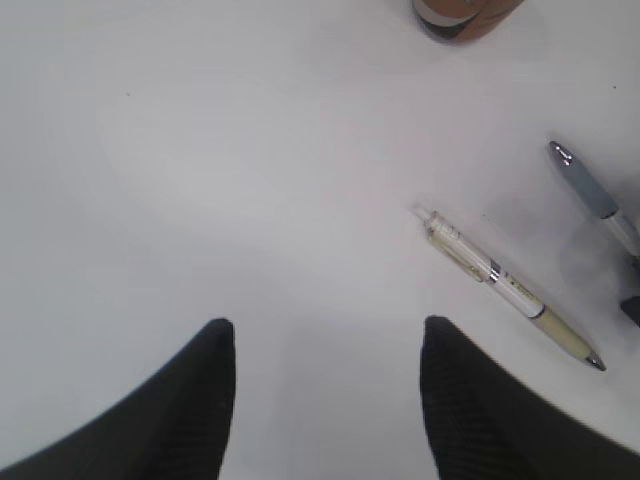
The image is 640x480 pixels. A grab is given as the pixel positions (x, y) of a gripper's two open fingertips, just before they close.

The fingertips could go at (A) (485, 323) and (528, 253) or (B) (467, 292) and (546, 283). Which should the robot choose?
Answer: A

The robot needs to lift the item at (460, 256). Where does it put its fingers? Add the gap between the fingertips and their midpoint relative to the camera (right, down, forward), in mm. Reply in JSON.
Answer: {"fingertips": [[497, 317], [531, 271]], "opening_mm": 34, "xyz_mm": [114, 42, 291]}

